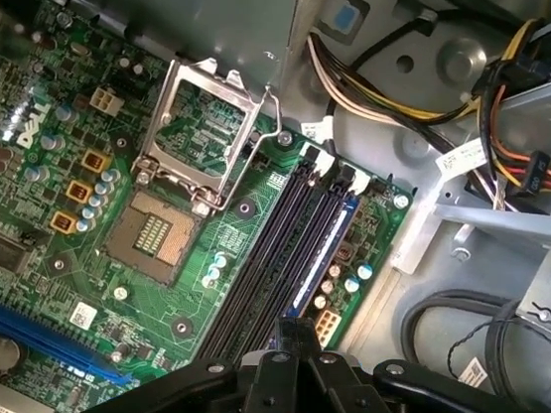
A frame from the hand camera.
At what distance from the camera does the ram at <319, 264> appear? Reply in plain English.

Approximately 7.6 inches.

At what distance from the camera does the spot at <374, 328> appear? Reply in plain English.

Approximately 9.3 inches.

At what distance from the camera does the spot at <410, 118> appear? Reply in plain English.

Approximately 8.5 inches.

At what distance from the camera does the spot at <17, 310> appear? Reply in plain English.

Approximately 8.3 inches.

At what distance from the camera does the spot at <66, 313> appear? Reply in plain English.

Approximately 8.3 inches.

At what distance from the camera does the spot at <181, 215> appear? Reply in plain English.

Approximately 8.2 inches.

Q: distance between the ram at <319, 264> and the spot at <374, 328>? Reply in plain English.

Best guess: 2.9 inches.

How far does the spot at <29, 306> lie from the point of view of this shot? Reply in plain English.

Around 8.3 inches.

